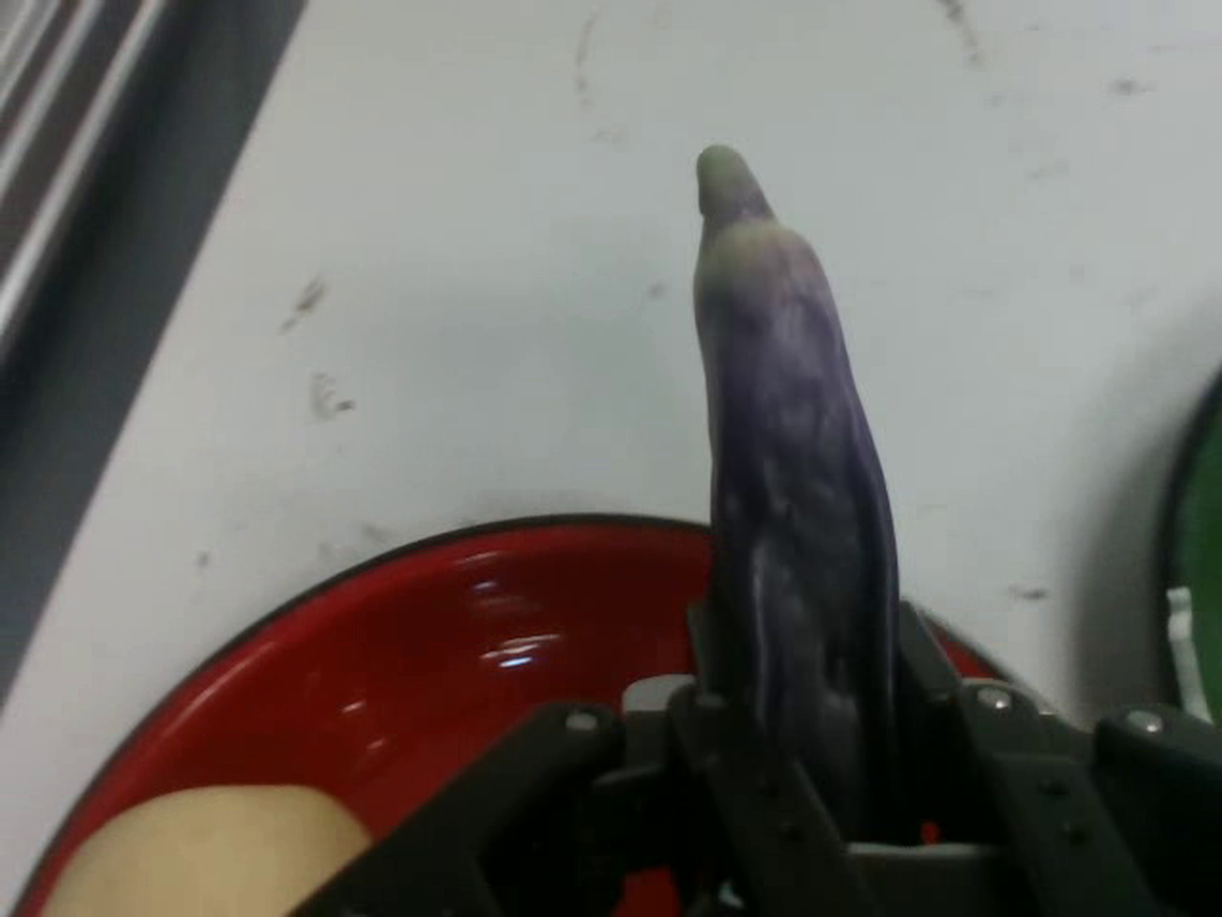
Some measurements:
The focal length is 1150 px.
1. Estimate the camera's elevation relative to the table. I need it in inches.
10.6 inches.
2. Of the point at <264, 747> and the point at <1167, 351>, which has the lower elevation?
The point at <1167, 351>.
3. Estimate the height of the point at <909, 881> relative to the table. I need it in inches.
6.1 inches.
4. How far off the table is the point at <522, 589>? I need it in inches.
1.1 inches.
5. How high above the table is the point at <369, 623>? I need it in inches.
1.2 inches.
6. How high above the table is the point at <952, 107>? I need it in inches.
0.0 inches.
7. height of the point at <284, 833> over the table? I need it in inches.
2.0 inches.
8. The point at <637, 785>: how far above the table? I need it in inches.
5.4 inches.
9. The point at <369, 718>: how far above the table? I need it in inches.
0.6 inches.
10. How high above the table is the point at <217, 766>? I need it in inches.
1.2 inches.
